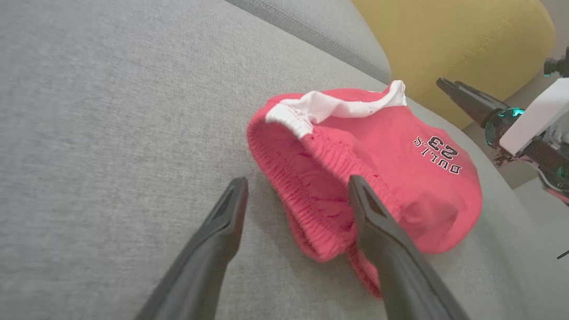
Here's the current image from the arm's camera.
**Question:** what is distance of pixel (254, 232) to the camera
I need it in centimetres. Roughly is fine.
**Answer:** The distance from the camera to pixel (254, 232) is 14 centimetres.

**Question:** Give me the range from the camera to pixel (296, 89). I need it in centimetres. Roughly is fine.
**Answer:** Looking through the camera, pixel (296, 89) is about 24 centimetres away.

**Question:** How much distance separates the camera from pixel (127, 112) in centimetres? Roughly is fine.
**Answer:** Measured from the camera, pixel (127, 112) is 14 centimetres away.

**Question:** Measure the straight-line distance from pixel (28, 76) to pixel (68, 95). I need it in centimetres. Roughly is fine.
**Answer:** Measured point to point, pixel (28, 76) and pixel (68, 95) are 2 centimetres apart.

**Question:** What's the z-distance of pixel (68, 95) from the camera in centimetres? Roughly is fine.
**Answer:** From the viewpoint of this photo, pixel (68, 95) is 13 centimetres away.

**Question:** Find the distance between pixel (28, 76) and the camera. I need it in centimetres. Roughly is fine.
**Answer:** Pixel (28, 76) sits 12 centimetres from the camera.

